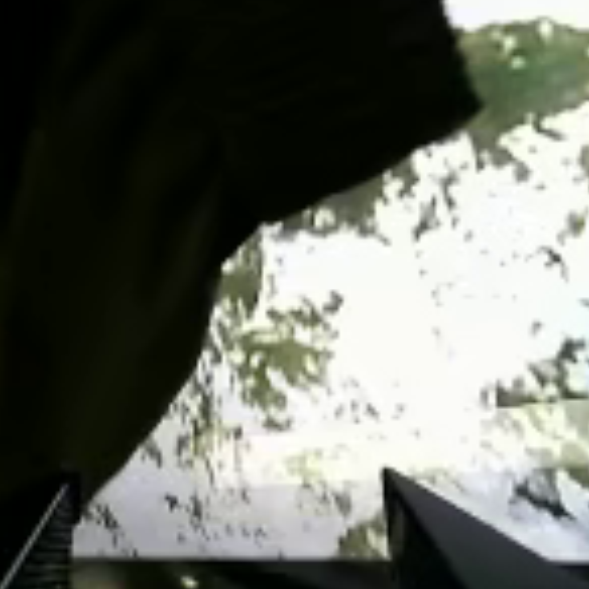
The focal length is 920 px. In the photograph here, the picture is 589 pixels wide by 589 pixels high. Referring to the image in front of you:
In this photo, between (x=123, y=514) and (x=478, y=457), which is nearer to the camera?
(x=478, y=457)

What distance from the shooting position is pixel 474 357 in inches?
7.34

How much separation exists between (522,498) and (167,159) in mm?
105

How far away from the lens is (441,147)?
0.18 meters

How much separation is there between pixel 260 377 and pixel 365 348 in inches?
1.26

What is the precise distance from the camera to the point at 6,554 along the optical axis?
0.396 ft

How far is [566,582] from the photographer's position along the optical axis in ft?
0.39

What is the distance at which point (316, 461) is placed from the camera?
0.22 meters

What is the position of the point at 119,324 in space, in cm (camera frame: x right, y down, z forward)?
(-4.5, 0.8, 23.4)

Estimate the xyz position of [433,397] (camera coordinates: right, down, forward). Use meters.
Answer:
(0.029, 0.021, 0.195)

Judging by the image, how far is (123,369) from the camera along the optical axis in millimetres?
240

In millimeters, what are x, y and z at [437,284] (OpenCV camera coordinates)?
(28, -2, 188)

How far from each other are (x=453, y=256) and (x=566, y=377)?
0.03 metres

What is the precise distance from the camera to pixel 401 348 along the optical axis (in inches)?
7.76

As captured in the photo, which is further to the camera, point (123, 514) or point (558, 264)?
point (123, 514)

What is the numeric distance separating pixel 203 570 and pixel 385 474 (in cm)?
11.0

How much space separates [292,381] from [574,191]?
7.9 centimetres

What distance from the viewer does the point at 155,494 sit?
0.26m

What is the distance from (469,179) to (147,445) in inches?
4.91

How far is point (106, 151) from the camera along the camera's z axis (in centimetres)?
21.6
